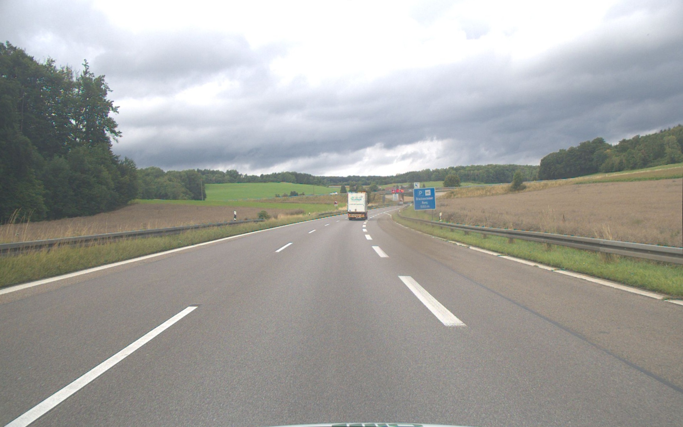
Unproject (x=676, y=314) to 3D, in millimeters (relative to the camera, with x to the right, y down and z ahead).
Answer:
(4975, 1493, 8670)

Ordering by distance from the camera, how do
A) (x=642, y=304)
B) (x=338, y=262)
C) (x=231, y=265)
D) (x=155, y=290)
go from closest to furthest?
(x=642, y=304) < (x=155, y=290) < (x=231, y=265) < (x=338, y=262)

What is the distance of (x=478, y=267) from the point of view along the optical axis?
15773 mm

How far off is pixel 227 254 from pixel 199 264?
345 cm

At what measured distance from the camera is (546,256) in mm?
17118

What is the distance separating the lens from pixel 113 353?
601 centimetres

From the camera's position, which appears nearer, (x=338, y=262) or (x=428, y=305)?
(x=428, y=305)

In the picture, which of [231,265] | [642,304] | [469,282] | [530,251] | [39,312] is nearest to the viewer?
[39,312]

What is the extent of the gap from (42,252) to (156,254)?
6.52 metres

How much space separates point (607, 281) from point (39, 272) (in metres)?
12.4

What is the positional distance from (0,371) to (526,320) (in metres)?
6.54

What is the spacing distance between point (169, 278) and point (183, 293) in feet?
7.72

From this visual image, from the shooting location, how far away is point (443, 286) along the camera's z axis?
11.9 meters

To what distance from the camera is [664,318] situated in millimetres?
8406

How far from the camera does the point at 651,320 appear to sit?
8.28 m

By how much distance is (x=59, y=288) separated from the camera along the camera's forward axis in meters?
11.1

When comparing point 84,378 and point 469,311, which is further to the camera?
point 469,311

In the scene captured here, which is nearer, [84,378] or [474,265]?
[84,378]

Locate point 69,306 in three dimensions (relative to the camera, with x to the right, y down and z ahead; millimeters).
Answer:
(-4368, 1446, 9036)

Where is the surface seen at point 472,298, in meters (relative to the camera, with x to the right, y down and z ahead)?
(2.25, 1.51, 10.27)

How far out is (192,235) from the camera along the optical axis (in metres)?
25.9

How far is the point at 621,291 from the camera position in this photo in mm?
11030

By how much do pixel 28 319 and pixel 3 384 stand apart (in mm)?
3250
